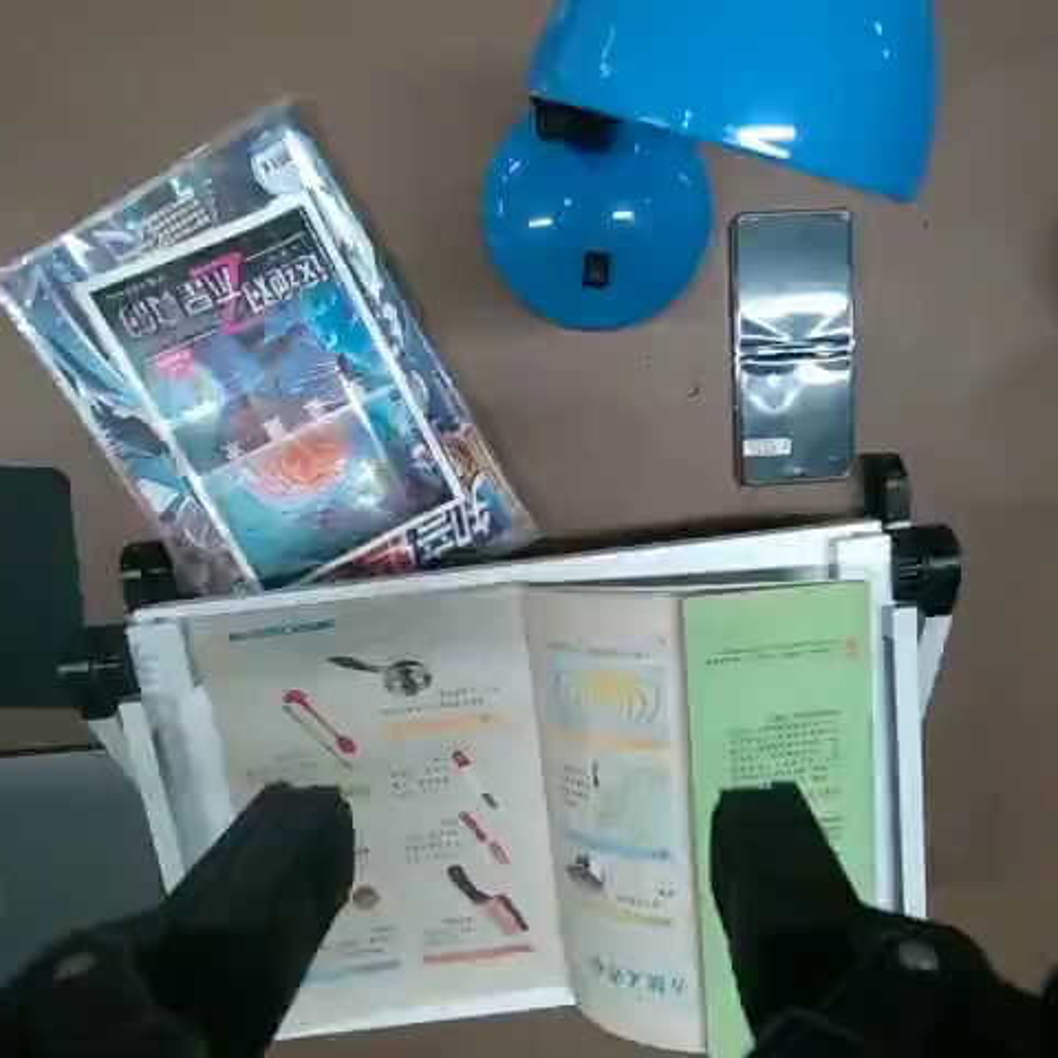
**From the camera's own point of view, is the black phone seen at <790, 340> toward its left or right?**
Right

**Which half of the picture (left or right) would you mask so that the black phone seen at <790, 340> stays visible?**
Left

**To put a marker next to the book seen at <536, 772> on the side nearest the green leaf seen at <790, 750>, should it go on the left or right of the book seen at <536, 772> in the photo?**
Right

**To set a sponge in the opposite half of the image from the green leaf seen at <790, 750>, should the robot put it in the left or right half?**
Left

